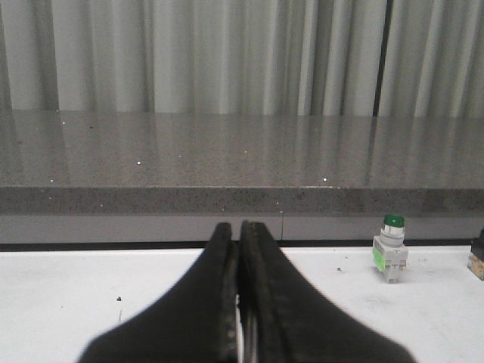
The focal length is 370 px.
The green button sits 46 cm from the camera.
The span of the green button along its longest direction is 9 cm.
